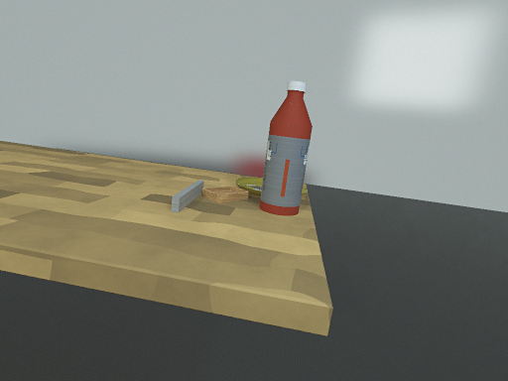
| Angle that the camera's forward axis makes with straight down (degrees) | 78 degrees |
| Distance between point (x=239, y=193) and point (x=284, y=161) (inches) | 4.6 inches |
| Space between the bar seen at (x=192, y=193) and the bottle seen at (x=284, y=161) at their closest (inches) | 4.4 inches |
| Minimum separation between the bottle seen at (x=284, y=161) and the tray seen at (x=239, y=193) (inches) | 1.5 inches |
